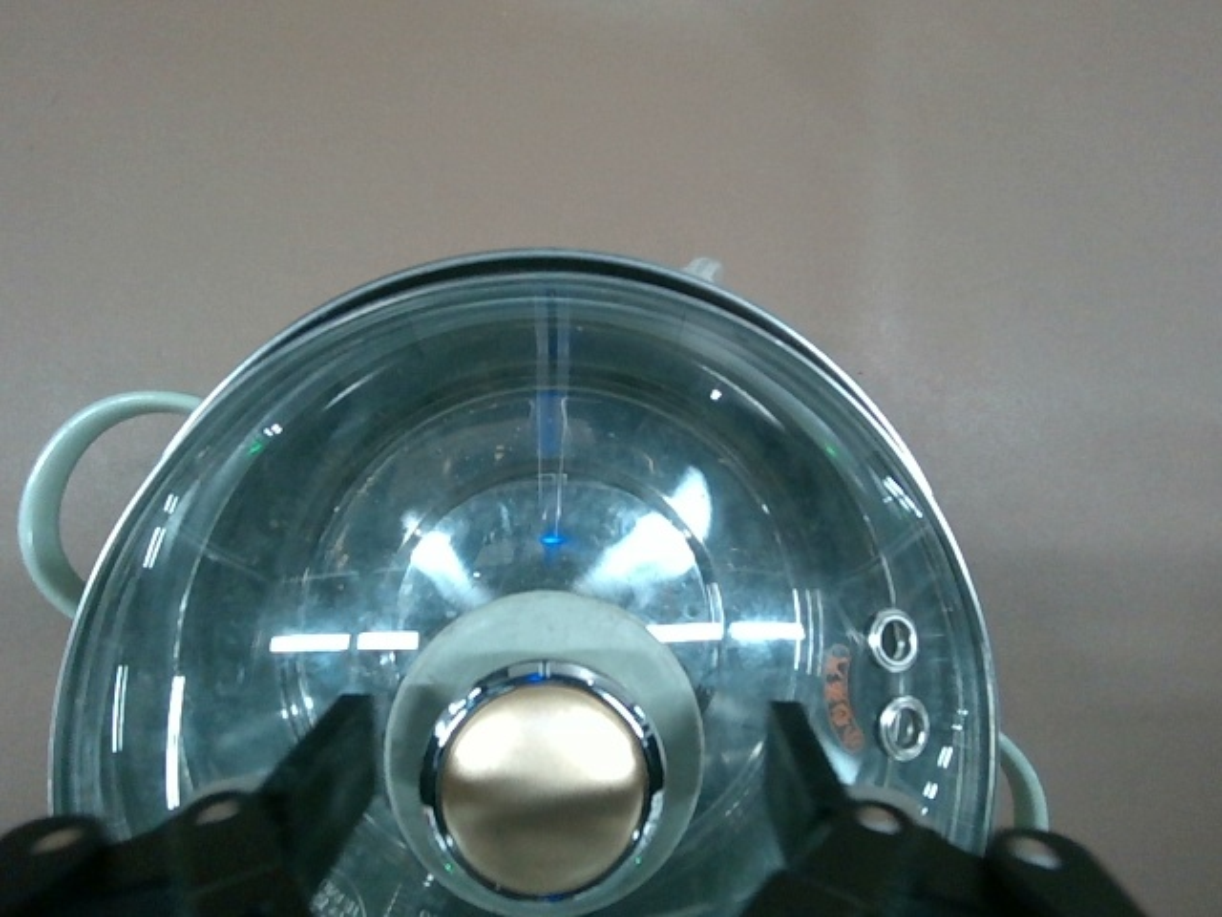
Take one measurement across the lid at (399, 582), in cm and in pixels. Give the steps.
Actual span ≈ 21.7 cm
Opposite edges: (92, 582), (969, 582)
Span in pixels = 969 − 92 = 877 px
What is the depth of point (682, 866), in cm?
19.2
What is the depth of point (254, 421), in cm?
19.8
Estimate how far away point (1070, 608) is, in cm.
34.0
